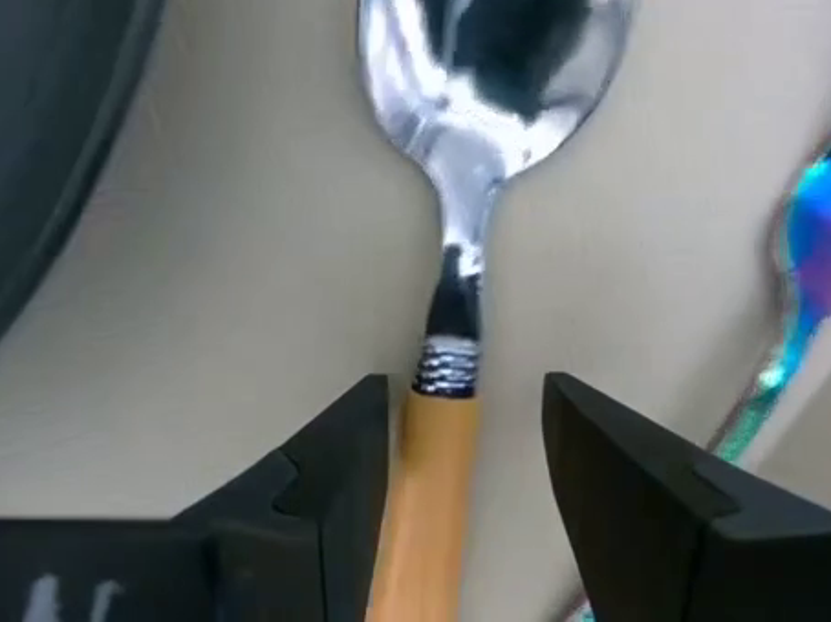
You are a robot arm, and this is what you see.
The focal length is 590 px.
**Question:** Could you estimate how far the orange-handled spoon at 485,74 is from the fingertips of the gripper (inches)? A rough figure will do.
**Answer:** About 2 in.

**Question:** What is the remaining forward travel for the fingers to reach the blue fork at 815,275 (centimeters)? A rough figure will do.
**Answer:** Something like 1 cm.

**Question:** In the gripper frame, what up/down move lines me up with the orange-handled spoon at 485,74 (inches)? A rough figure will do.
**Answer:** Go 2 in up.

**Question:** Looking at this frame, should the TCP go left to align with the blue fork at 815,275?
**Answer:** No.

